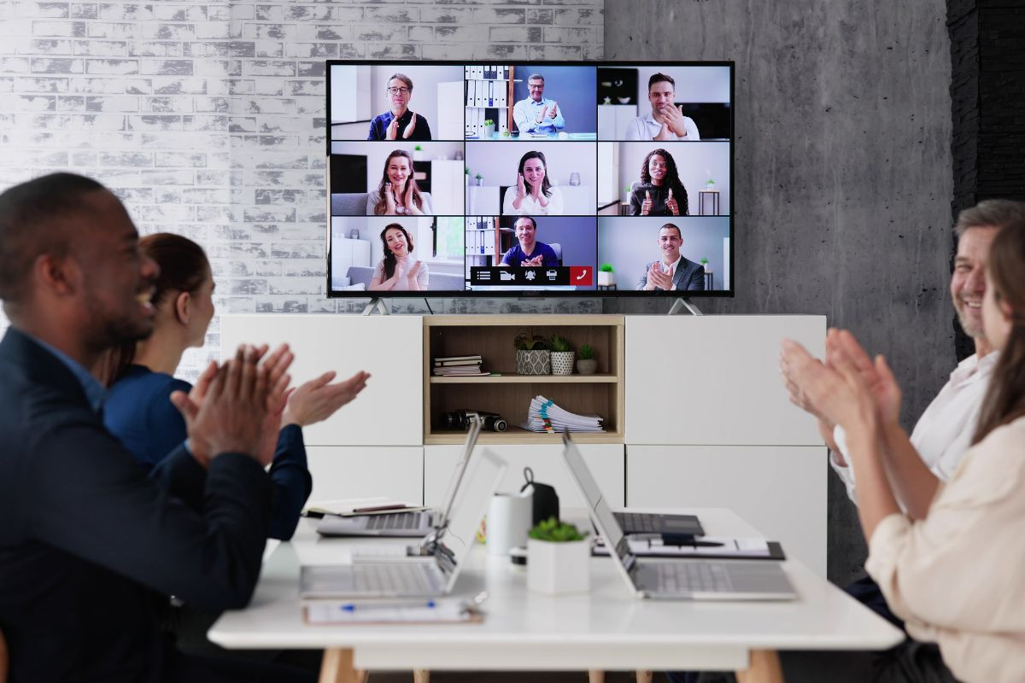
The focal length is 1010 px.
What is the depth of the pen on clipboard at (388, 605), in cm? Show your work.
Endpoints: (339, 607), (437, 604)
Actual size ≈ 14.2 cm
Size in pixels = √((437 - 339)² + (607 - 604)²) = 98 px
Distance = focal length · actual size / size in pixels = 1010 · 14.2 / 98 = 146.3 cm
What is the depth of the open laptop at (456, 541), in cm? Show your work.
Endpoints: (302, 598), (507, 464)
Actual size ≈ 40.2 cm
Size in pixels = √((507 - 302)² + (598 - 464)²) = 245 px
Distance = focal length · actual size / size in pixels = 1010 · 40.2 / 245 = 165.7 cm
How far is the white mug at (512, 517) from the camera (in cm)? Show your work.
Endpoints: (507, 492), (506, 558)
Actual size ≈ 12.4 cm
Size in pixels = √((507 - 506)² + (558 - 492)²) = 66 px
Distance = focal length · actual size / size in pixels = 1010 · 12.4 / 66 = 189.8 cm
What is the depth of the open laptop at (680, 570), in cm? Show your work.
Endpoints: (562, 455), (798, 597)
Actual size ≈ 44.7 cm
Size in pixels = √((798 - 562)² + (597 - 455)²) = 275 px
Distance = focal length · actual size / size in pixels = 1010 · 44.7 / 275 = 164.2 cm
